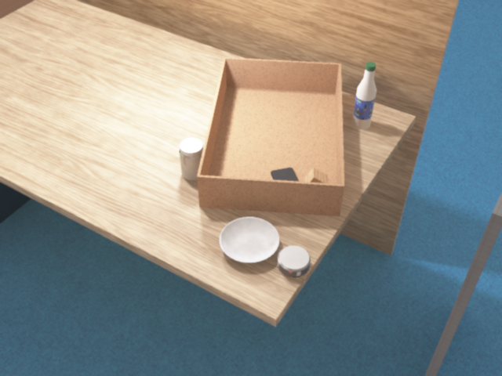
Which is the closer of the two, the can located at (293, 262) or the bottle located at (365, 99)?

The can

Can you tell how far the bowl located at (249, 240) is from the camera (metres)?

Roughly 1.63 metres

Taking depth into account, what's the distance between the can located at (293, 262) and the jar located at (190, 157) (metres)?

Roughly 0.44 metres

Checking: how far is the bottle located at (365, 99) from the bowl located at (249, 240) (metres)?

Roughly 0.62 metres

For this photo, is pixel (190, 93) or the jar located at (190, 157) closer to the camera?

The jar located at (190, 157)

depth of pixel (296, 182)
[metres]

Roughly 1.63 metres

